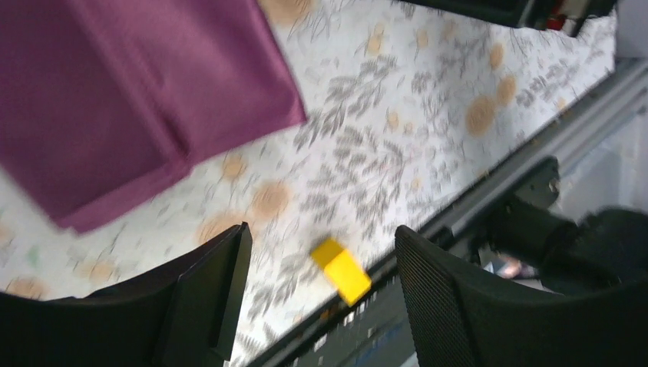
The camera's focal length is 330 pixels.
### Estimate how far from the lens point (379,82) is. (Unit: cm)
25.8 cm

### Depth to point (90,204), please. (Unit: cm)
18.5 cm

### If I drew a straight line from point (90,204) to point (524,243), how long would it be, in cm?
36.9 cm

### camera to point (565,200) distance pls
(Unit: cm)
44.1 cm

